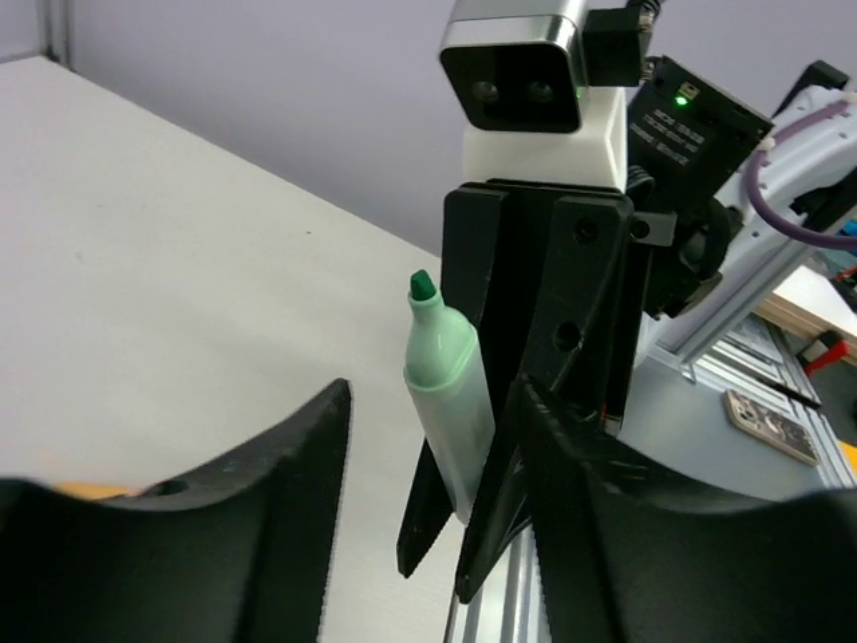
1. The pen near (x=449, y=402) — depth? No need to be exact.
~5 inches
